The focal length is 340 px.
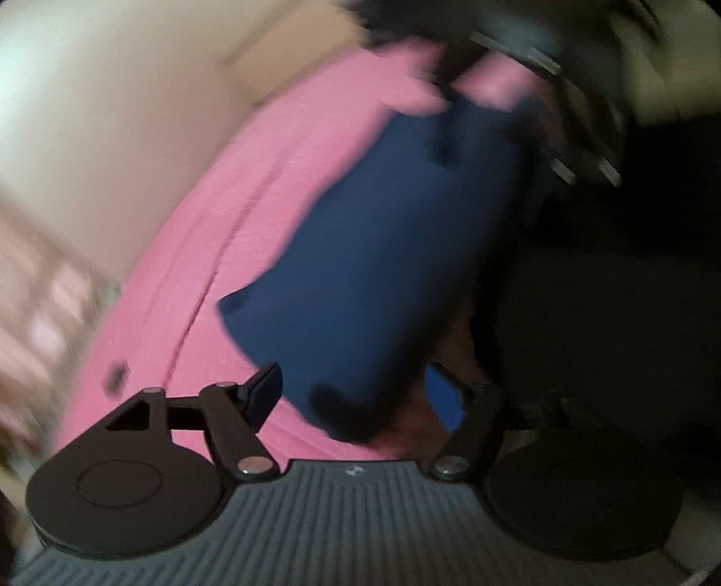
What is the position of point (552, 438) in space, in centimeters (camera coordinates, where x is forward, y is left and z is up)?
(6.1, -4.5, -3.4)

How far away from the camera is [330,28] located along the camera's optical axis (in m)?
1.063

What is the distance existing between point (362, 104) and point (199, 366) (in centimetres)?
52.5

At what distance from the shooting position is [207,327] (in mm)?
397

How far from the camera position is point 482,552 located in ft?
0.121

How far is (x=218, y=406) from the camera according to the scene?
3.35 inches

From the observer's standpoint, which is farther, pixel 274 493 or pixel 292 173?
pixel 292 173

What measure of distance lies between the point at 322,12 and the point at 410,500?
1518 mm

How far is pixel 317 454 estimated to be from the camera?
19.9 cm

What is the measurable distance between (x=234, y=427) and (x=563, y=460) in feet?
0.254

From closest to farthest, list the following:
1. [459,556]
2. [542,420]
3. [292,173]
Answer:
[459,556], [542,420], [292,173]

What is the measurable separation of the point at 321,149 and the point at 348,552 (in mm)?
561

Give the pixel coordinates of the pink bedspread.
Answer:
[216, 234]

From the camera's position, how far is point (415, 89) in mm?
471

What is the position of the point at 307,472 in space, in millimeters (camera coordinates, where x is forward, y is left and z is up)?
(58, 10, -36)

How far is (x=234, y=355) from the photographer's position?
32.2 centimetres

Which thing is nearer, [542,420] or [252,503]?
[252,503]

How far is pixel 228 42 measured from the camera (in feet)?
3.892

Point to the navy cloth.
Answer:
(388,253)
